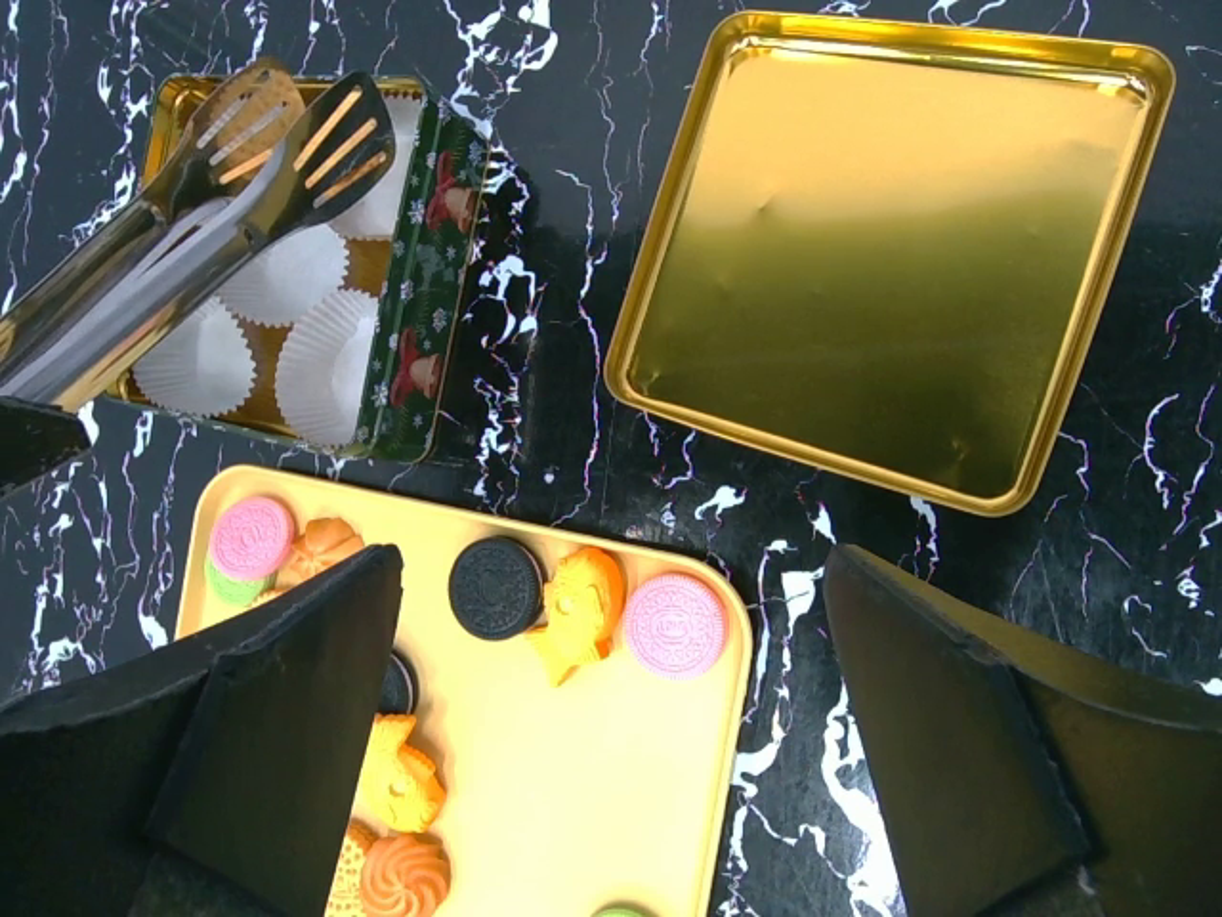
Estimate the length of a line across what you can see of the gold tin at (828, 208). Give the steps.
Physical size: about 17.9 cm
Endpoints: (671, 159), (1104, 296)
Size in pixels = sqrt((1104 - 671)^2 + (296 - 159)^2) = 454 px
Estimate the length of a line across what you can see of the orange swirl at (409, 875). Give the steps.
Physical size: about 4.0 cm
Endpoints: (361, 875), (449, 875)
Size in pixels = 449 - 361 = 88 px
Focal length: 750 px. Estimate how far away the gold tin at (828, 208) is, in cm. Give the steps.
Depth = focal length * physical size / size in pixels = 750 * 17.9 / 454 = 29.6 cm
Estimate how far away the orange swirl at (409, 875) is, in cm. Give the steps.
Depth = focal length * physical size / size in pixels = 750 * 4.0 / 88 = 34.1 cm
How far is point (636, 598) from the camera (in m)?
0.316
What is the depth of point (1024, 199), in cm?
28.1
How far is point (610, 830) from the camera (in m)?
0.322
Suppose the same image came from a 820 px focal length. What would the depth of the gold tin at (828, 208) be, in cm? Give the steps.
Depth = focal length * physical size / size in pixels = 820 * 17.9 / 454 = 32.3 cm
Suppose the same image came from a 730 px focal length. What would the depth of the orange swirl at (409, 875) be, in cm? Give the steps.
Depth = focal length * physical size / size in pixels = 730 * 4.0 / 88 = 33.2 cm
